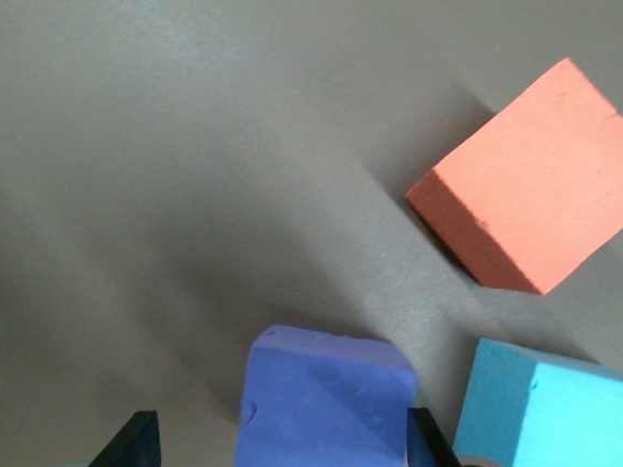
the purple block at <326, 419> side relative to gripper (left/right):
right
